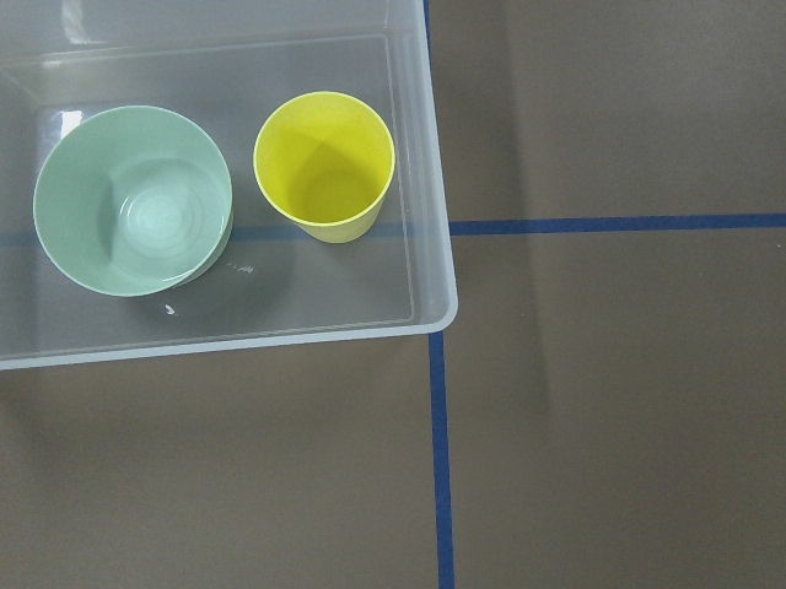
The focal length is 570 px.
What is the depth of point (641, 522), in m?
0.37
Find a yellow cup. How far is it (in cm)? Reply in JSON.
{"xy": [323, 150], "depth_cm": 37.1}
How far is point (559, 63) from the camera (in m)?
0.41
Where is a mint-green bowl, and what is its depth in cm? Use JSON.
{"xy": [132, 201], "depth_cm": 39.2}
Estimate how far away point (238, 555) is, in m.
0.36
